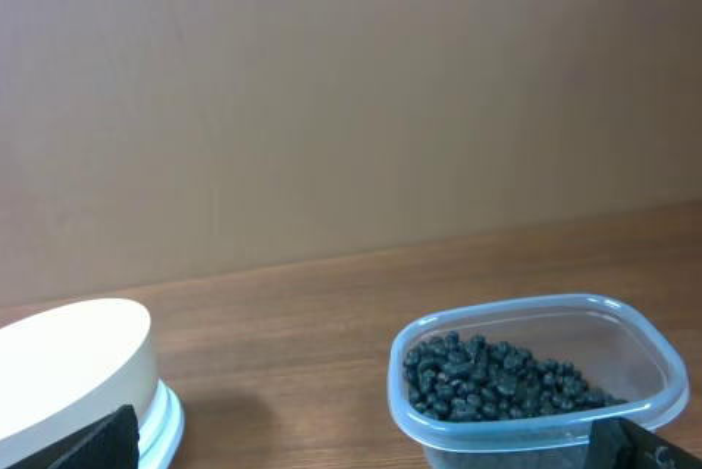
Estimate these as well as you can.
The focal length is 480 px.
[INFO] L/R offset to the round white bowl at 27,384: Left: 27.4 cm
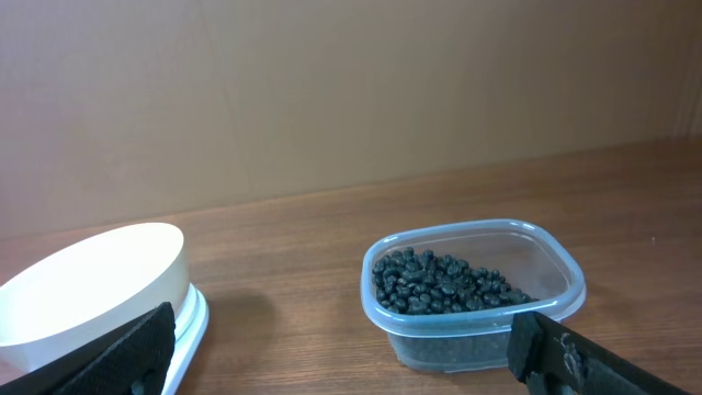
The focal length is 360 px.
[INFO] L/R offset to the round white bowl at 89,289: Left: 27.5 cm
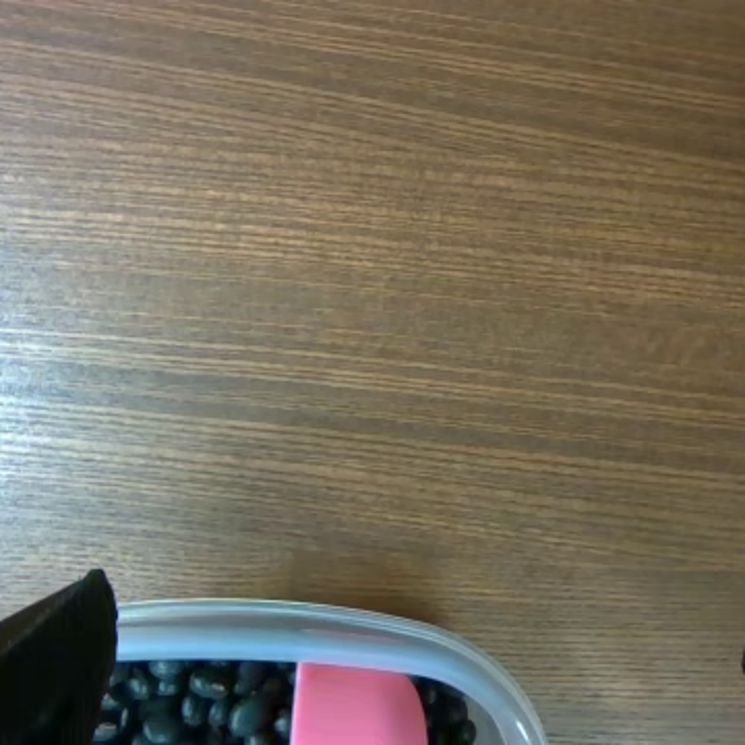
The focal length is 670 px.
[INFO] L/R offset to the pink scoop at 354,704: Left: 2.3 cm
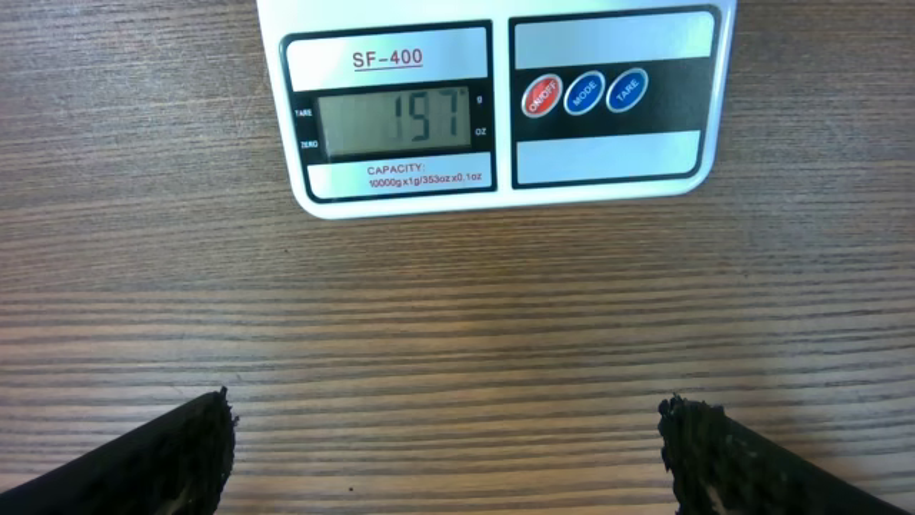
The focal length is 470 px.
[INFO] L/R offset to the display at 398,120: Left: 2.0 cm
